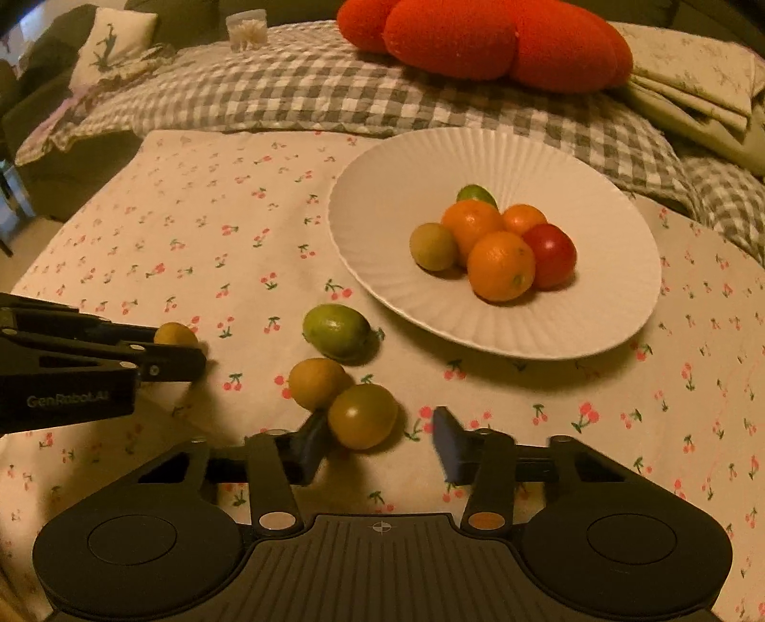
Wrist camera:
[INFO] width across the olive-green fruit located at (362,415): 30 mm
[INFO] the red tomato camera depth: 177 mm
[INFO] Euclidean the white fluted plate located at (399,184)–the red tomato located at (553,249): 117 mm
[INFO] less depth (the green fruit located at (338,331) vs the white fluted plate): the green fruit
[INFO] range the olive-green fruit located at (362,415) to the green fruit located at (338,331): 46 mm
